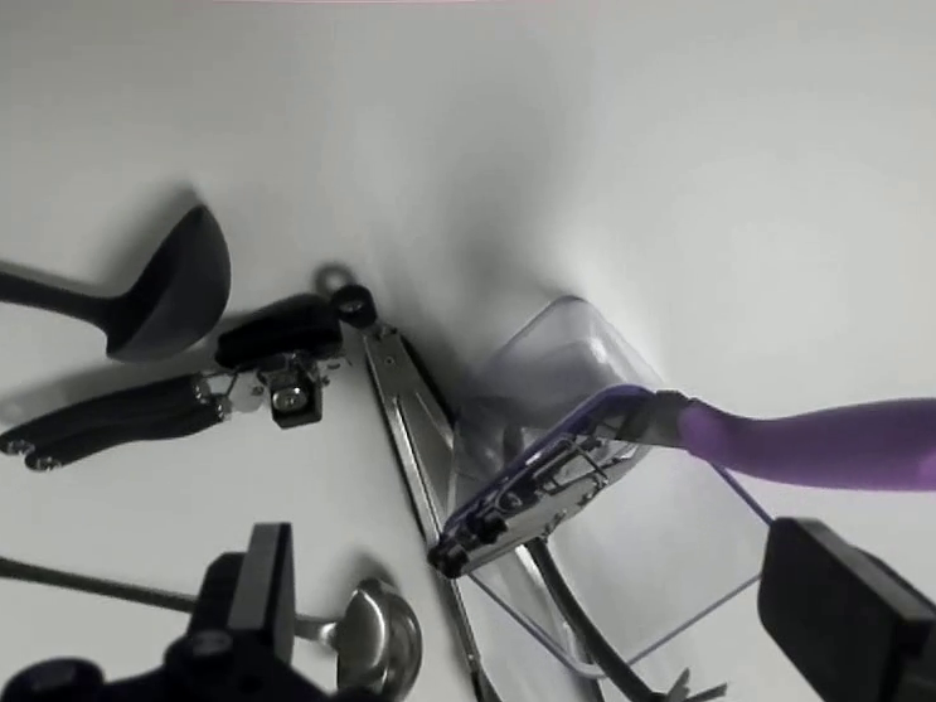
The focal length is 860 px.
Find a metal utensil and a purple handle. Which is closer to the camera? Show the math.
Metal utensil: pixel (377, 640), depth ≈ 53.4 cm
Purple handle: pixel (892, 445), depth ≈ 22.4 cm
Compare the depths: 22.4 < 53.4
Closer to the camera: purple handle
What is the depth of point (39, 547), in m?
0.573
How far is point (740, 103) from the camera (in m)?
0.427
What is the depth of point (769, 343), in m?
0.472
